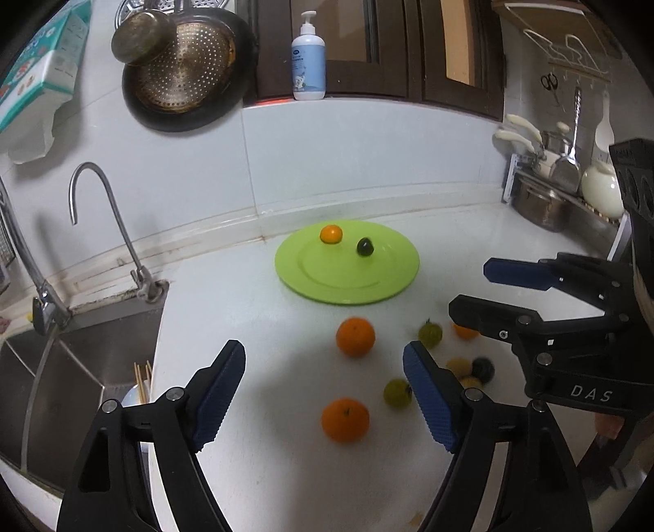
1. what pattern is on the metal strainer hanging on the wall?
It has a pattern of small round holes.
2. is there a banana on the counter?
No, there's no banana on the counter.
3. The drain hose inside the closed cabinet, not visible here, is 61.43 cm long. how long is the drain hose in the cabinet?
61.43 cm
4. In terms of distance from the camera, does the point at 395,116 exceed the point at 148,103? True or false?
True
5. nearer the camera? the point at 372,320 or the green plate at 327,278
The point at 372,320
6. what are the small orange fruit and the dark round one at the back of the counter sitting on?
a green plate
